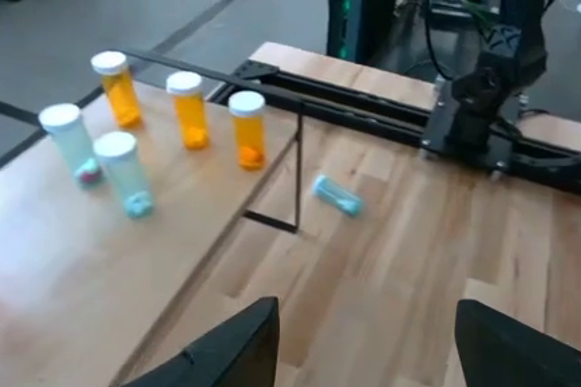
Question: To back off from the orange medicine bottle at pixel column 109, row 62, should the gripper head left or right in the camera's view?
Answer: right

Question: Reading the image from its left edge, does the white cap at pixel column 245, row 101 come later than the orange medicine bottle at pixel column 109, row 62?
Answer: yes

